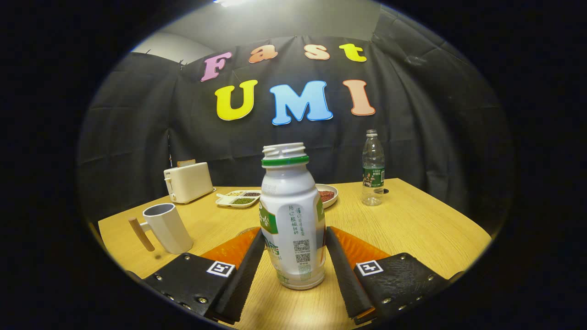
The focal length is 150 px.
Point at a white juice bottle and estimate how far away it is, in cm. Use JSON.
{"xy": [293, 220], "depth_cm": 10.6}
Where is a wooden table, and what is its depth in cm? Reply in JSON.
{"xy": [412, 229], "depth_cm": 20.1}
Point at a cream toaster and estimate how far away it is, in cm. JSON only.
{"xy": [188, 182], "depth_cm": 55.7}
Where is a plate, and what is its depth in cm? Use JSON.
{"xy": [329, 194], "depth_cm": 45.5}
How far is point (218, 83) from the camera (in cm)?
89.3
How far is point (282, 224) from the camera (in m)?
0.106
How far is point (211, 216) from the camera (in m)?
0.383
